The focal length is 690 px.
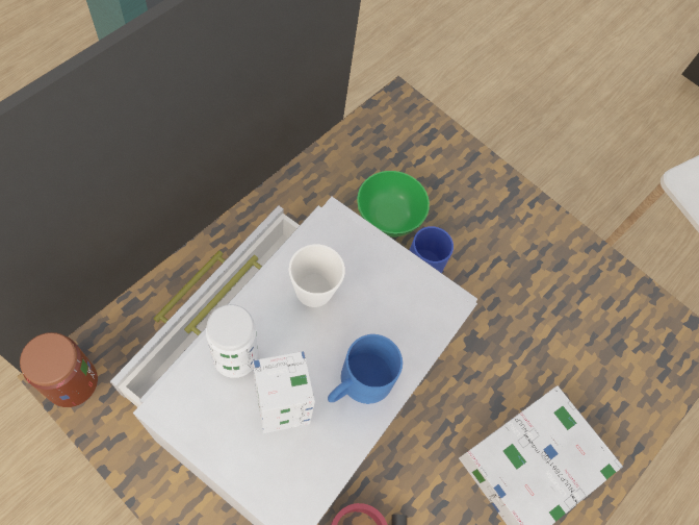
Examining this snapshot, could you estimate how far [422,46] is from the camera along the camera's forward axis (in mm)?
2742

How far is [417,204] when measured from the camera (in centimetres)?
134.2

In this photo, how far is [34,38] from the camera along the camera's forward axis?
2572 mm

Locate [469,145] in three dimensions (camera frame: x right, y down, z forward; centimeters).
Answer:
(25.2, -24.6, 144.5)

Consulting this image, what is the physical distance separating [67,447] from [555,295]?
56.91 inches

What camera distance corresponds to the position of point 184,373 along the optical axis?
3.203 ft

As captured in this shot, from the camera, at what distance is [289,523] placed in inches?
35.63

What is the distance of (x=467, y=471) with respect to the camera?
1.16 metres

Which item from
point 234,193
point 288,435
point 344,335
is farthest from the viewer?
point 234,193

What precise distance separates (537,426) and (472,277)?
1.004ft

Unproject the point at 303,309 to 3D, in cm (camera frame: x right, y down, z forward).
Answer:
(-7.0, 7.2, 103.6)

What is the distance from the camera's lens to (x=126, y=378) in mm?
1086

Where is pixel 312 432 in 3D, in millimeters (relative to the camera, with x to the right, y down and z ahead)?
(-52, 238, 959)

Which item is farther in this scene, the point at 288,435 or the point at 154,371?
the point at 154,371

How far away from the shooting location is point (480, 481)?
113.0 cm

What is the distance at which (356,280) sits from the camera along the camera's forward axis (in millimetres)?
1066

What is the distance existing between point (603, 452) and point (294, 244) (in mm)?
609

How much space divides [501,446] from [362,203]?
512mm

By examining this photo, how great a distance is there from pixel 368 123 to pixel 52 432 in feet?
4.29

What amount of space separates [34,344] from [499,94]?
2.10 m

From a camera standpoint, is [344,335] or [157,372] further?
[157,372]

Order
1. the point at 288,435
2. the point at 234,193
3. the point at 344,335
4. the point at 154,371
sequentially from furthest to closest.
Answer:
1. the point at 234,193
2. the point at 154,371
3. the point at 344,335
4. the point at 288,435

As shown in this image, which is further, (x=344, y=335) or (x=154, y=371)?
(x=154, y=371)
